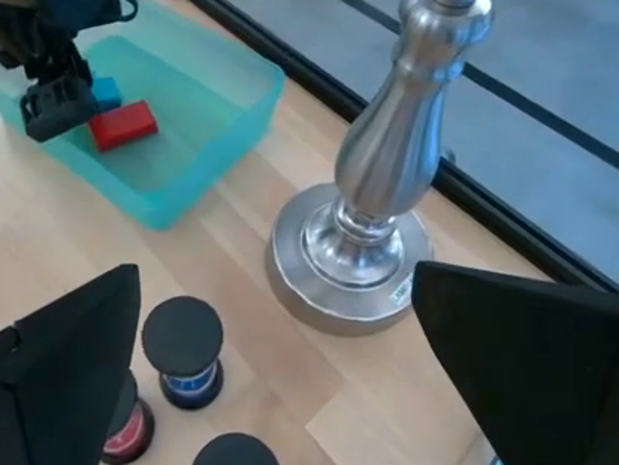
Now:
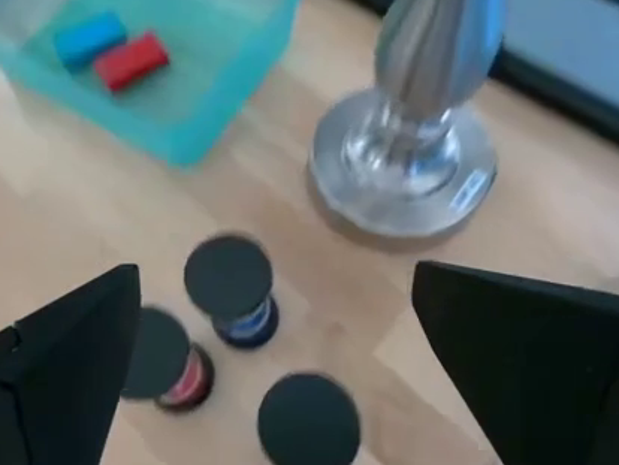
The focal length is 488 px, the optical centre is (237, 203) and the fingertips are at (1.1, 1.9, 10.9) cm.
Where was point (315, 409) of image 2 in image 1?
out of view
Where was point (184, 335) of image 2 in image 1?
[135, 386]
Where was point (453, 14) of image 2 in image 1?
[402, 139]
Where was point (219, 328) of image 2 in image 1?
[165, 385]
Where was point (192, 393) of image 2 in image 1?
[131, 446]
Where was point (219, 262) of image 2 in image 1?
[177, 320]
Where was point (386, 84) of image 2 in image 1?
[343, 184]
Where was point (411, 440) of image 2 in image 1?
out of view
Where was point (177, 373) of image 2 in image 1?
[122, 420]
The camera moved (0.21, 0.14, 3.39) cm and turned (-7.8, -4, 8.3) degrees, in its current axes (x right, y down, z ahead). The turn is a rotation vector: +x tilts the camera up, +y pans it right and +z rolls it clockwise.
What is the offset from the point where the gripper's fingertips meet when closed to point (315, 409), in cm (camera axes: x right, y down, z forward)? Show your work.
Match in image 1: out of view, so can't triangulate
Estimated depth ≈ 22.0 cm
Right of the camera = (x - centre x) × depth / focal length = (315 - 237) × 22.0 / 488 = 3.5 cm
Down from the camera = (y - centre y) × depth / focal length = (409 - 203) × 22.0 / 488 = 9.3 cm
From the fingertips = (right, down, depth) - fingertips = (3.5, 9.3, 22.0) - (1.1, 1.9, 10.9) = (2.4, 7.4, 11.1) cm
If I closed now, would that point be between the fingertips? no
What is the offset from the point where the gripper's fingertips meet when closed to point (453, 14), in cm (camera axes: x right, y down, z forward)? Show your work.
Match in image 1: (402, 139)
Lens distortion: small, but there's too little parallax to triangulate reliably
Estimated depth ≈ 21.8 cm
Right of the camera = (x - centre x) × depth / focal length = (453 - 237) × 21.8 / 488 = 9.6 cm
Down from the camera = (y - centre y) × depth / focal length = (14 - 203) × 21.8 / 488 = -8.4 cm
From the fingertips = (right, down, depth) - fingertips = (9.6, -8.4, 21.8) - (1.1, 1.9, 10.9) = (8.5, -10.3, 10.9) cm
If I closed now, would that point be between the fingertips? no
